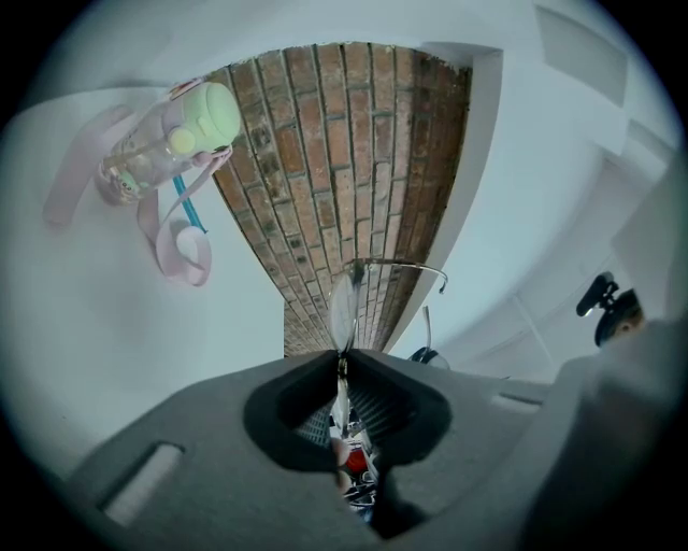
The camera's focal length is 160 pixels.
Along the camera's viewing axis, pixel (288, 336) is 1.102 meters out.
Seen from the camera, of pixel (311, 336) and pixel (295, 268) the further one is pixel (311, 336).
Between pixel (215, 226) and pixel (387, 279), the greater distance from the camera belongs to pixel (387, 279).
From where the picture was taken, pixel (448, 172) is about 0.436 meters away.
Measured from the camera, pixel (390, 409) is 0.063 meters away.
